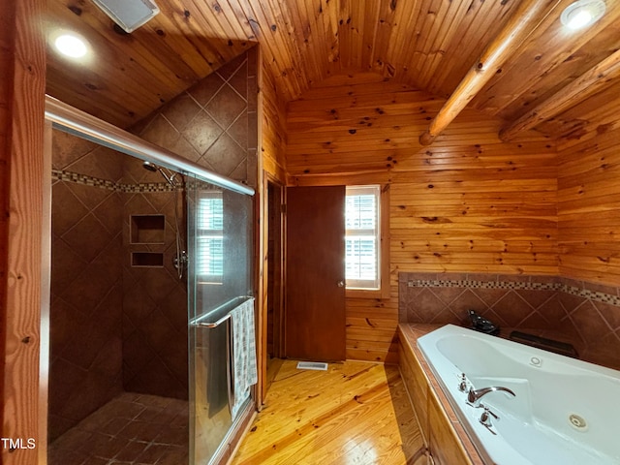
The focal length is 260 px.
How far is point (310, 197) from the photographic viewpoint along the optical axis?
282 centimetres

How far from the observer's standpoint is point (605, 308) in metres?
2.00

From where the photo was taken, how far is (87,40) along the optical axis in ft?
4.98

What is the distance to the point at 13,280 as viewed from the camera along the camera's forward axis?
1.81 feet

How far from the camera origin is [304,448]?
1.68 metres

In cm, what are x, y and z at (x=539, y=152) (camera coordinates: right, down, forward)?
(224, -78, 252)

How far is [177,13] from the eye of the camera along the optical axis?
1519 millimetres

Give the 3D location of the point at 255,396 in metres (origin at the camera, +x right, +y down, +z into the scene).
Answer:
(-0.43, 1.30, 2.03)

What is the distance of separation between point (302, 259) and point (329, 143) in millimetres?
1318

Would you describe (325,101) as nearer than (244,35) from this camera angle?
No

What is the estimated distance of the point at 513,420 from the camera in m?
1.68

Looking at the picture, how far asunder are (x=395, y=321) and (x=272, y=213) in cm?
178

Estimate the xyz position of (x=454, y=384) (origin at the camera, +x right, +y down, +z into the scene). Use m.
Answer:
(0.87, 0.91, 1.54)

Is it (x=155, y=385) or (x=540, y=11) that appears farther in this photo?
(x=155, y=385)

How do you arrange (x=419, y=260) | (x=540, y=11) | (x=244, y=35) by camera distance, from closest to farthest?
(x=540, y=11)
(x=244, y=35)
(x=419, y=260)

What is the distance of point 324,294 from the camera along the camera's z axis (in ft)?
9.13

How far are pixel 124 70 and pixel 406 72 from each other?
7.88ft

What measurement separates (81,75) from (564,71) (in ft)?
10.8

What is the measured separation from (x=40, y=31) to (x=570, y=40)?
8.18ft

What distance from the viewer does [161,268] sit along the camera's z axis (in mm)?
2188

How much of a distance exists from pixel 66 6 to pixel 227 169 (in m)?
1.14

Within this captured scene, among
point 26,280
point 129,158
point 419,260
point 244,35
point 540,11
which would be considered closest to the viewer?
point 26,280
